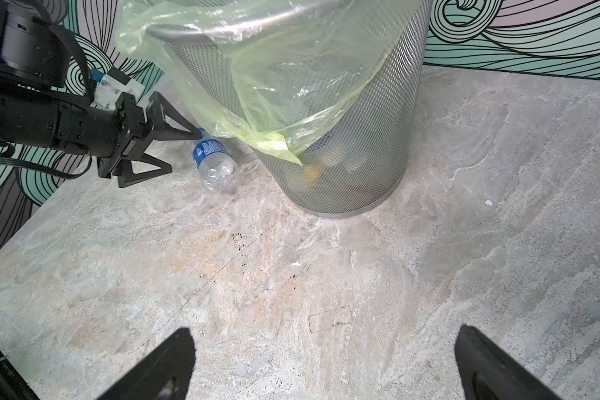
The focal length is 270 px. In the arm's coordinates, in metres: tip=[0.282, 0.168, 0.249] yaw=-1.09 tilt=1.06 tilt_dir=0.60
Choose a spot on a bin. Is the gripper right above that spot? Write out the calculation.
Bin: at (364, 122)
Where the gripper would land: (364, 364)
Gap right in the picture ≈ 0.027 m
Gap up in the picture ≈ 0.166 m
Picture right, in the arm's axes = (cos(yaw), sin(yaw)) = (cos(-1.09), sin(-1.09)) = (0.462, -0.887)
Picture up, in the arm's axes = (-sin(yaw), cos(yaw)) = (0.887, 0.462)
Move = gap right × picture right + gap up × picture up = 0.027 × (0.462, -0.887) + 0.166 × (0.887, 0.462) = (0.160, 0.053) m
Goal = tip + move = (0.282, 0.168) + (0.160, 0.053) = (0.442, 0.221) m
Length of the move = √(0.160² + 0.053²) = 0.169 m
Lined up (within 0.02 m)? 0.169 ≥ 0.02, so no
